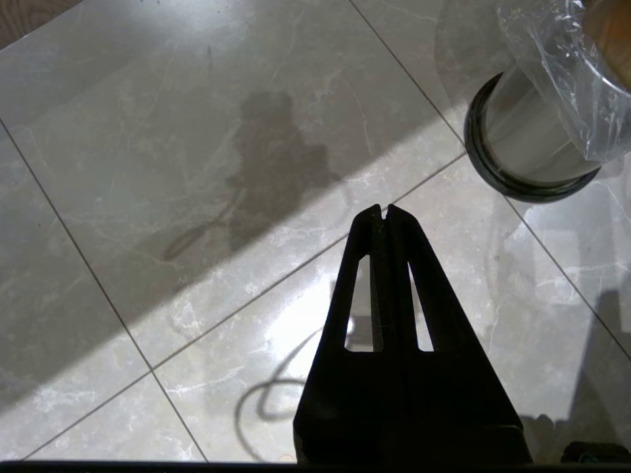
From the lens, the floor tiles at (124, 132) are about 72.8 cm away.
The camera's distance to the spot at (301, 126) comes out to 71.2 cm.
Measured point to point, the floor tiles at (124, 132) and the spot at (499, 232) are 63.0 cm apart.
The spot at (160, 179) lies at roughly 70.8 cm from the camera.
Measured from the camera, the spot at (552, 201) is 65.5 cm away.
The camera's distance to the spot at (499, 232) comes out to 65.3 cm.
